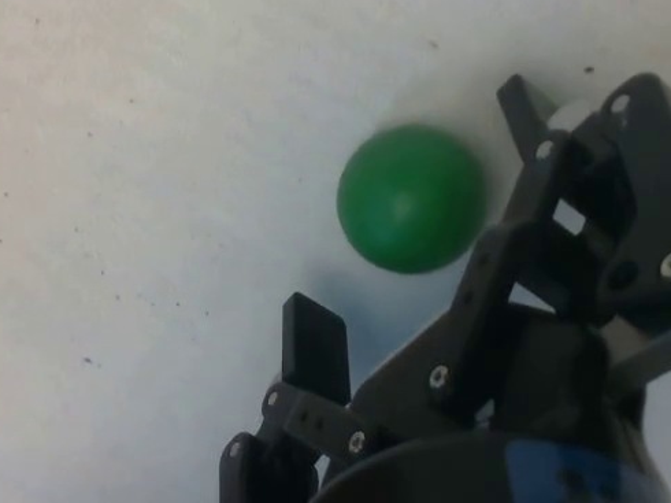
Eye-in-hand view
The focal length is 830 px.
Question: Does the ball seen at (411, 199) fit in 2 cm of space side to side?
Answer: no

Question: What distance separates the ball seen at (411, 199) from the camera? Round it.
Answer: around 23 cm

